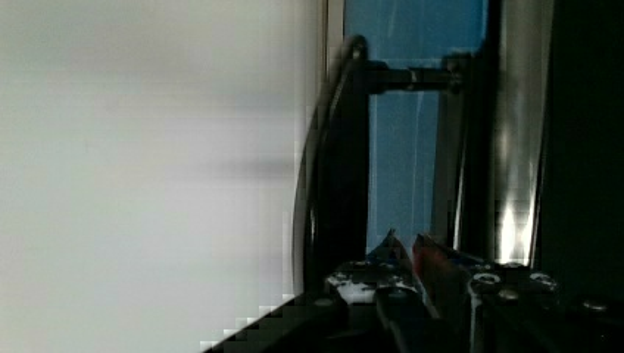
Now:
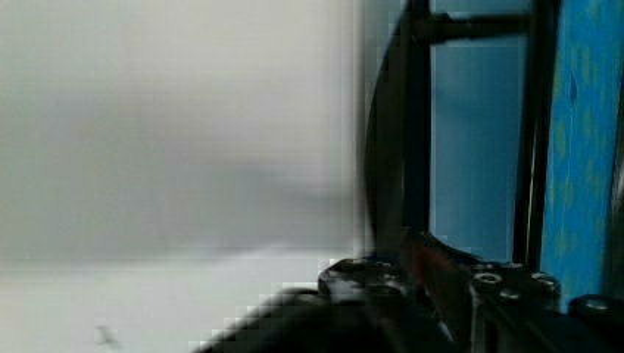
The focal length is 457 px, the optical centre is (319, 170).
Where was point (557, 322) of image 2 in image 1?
on the gripper
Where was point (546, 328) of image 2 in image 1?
on the gripper
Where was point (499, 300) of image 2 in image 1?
on the gripper
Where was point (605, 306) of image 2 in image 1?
on the gripper
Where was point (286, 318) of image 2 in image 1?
on the gripper
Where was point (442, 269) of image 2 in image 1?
on the gripper
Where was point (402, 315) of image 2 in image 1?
on the gripper
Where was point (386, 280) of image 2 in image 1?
on the gripper
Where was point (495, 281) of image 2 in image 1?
on the gripper
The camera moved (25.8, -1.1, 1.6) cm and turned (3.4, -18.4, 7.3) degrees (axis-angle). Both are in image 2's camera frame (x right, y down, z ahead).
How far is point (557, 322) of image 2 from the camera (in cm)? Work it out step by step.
Match in image 1: it moves with the camera, so can't triangulate
Estimated depth ≈ 9.3 cm
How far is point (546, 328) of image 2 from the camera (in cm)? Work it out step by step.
Match in image 1: it moves with the camera, so can't triangulate
Estimated depth ≈ 9.1 cm
